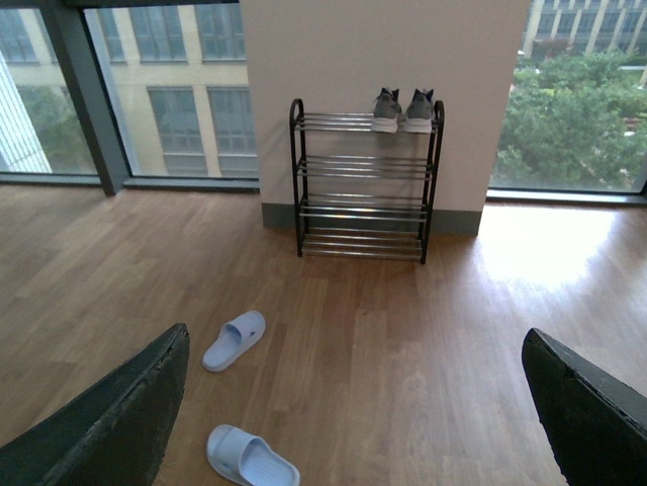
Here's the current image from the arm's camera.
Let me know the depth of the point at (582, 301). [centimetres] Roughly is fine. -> 123 centimetres
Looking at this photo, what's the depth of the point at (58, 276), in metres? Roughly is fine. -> 1.40 metres
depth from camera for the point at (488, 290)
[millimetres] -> 1282 millimetres
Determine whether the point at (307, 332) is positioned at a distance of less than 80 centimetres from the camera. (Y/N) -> N
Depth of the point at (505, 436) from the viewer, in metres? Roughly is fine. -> 0.85 metres
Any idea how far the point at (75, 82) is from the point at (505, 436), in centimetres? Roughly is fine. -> 213 centimetres
